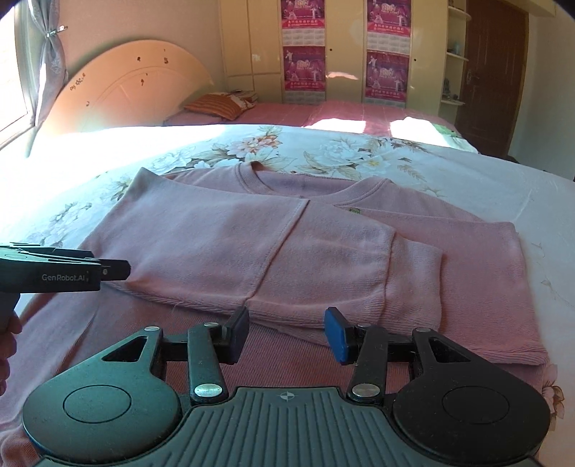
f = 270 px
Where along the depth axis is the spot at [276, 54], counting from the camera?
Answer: 2.004 meters.
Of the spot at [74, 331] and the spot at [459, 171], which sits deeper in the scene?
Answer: The spot at [459, 171].
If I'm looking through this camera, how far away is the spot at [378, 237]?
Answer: 0.236 meters.
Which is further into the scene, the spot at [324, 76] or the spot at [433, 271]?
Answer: The spot at [324, 76].
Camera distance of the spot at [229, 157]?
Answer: 0.415 meters.
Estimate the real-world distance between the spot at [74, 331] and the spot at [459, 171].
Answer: 0.545 meters.
